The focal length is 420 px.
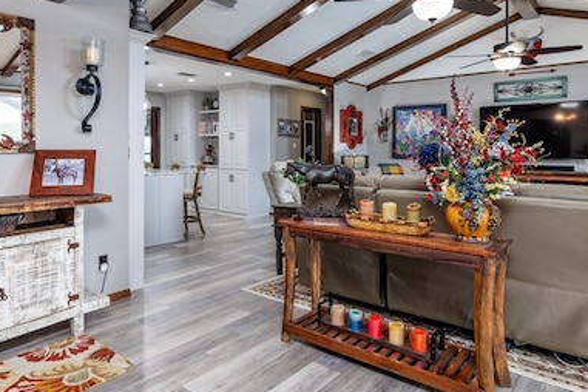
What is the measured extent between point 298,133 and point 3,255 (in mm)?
6661

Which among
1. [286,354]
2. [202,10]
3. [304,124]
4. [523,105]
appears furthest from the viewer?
[304,124]

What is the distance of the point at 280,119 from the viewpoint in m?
8.05

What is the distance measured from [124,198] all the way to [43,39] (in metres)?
1.36

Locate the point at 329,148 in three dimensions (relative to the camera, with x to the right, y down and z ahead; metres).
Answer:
(0.67, -0.97, 8.32)

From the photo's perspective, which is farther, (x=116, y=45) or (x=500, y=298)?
(x=116, y=45)

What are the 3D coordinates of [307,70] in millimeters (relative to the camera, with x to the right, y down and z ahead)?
(222, -2228, 7200)

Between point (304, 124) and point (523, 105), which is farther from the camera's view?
point (304, 124)

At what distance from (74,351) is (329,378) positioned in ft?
5.07

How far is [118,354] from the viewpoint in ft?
8.55

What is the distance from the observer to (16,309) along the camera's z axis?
248 centimetres

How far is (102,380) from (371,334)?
1.53m

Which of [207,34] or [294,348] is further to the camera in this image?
[207,34]

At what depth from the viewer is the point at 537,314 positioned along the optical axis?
268 centimetres

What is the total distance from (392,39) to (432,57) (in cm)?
144

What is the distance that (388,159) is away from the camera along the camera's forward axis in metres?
8.99

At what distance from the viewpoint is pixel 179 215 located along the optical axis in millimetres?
5652

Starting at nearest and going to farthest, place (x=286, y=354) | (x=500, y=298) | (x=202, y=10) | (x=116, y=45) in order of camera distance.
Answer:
(x=500, y=298) < (x=286, y=354) < (x=116, y=45) < (x=202, y=10)

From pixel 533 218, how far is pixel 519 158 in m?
0.58

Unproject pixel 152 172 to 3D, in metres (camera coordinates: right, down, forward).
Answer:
(-1.89, -0.33, 5.40)

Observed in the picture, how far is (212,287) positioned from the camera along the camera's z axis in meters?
3.82

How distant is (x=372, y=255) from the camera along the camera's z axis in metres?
3.24

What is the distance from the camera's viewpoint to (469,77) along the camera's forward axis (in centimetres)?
780
